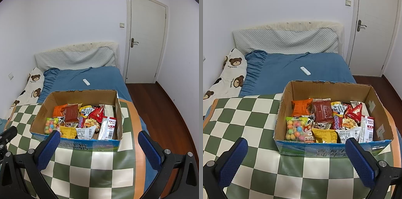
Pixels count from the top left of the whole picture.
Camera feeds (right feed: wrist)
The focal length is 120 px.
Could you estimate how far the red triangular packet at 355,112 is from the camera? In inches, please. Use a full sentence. The red triangular packet at 355,112 appears at a camera distance of 15.0in.
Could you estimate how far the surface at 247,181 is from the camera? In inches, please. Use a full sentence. The surface at 247,181 appears at a camera distance of 10.7in.
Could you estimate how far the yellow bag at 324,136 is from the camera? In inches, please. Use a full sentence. The yellow bag at 324,136 appears at a camera distance of 13.0in.
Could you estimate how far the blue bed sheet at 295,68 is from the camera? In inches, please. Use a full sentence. The blue bed sheet at 295,68 appears at a camera distance of 50.5in.
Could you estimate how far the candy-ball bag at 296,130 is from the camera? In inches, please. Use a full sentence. The candy-ball bag at 296,130 appears at a camera distance of 14.0in.
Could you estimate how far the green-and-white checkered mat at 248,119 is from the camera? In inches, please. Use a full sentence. The green-and-white checkered mat at 248,119 appears at a camera distance of 16.8in.
